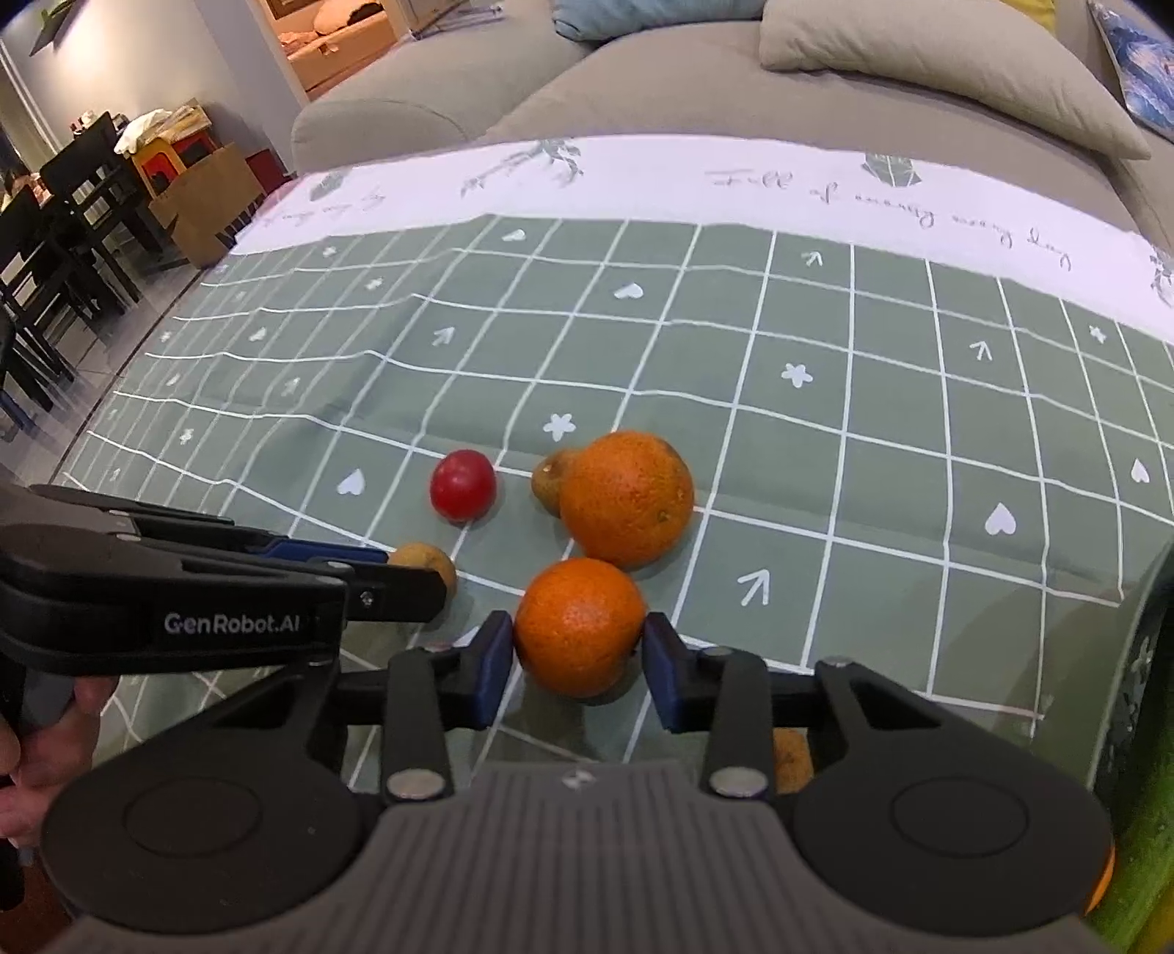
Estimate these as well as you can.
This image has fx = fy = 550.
Please work out how wide the orange at pixel [580, 614] is. Answer in cm. Round it. Tell me briefly.
It's about 3 cm across.
farther from camera: the paper bag or the orange at pixel [580, 614]? Tell me briefly.
The paper bag, by depth.
the red fruit how wide
Answer in cm. Round it. Tell me briefly.
About 3 cm.
Compute the depth of the red fruit in camera coordinates. Answer in cm. Round it. Tell me briefly.
It's 21 cm away.
